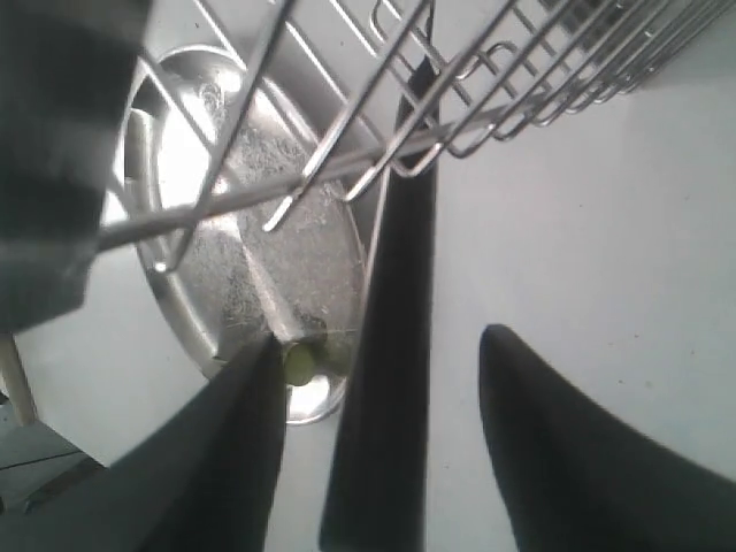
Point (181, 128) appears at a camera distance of 41.0 cm.
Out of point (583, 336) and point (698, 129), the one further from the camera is point (583, 336).
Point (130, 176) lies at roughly 45.4 cm from the camera.
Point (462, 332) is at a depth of 28.1 cm.
